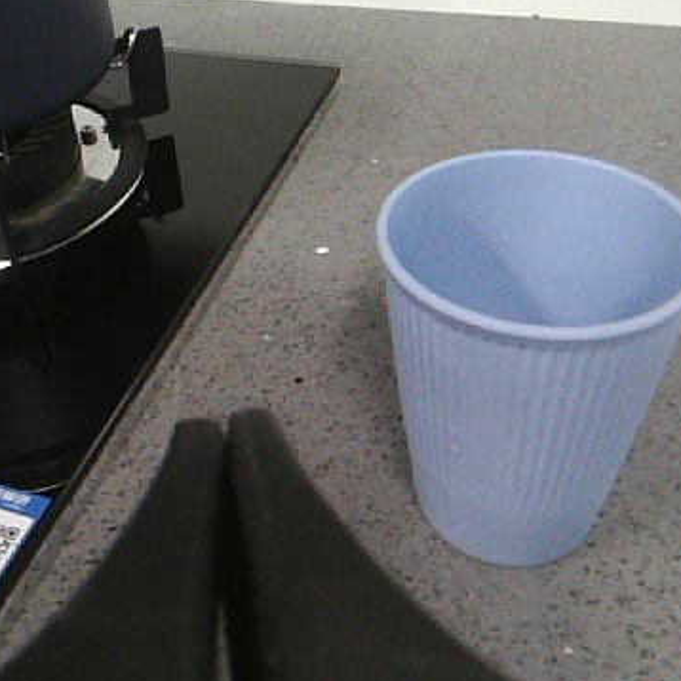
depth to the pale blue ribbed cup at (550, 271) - 29 cm
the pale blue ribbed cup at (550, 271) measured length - 12 cm
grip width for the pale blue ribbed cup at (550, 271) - 7 cm
